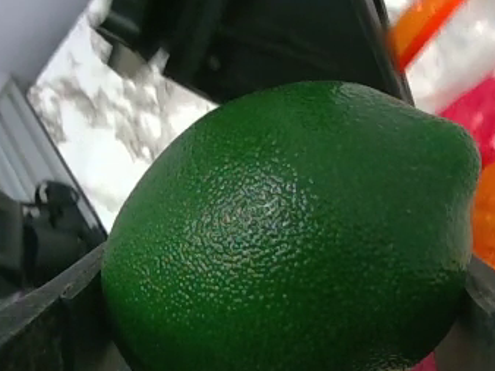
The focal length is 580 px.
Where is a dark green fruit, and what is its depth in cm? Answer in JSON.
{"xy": [287, 252], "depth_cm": 9.3}
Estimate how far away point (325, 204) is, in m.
0.096
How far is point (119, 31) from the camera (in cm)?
15.3
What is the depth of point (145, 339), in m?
0.101
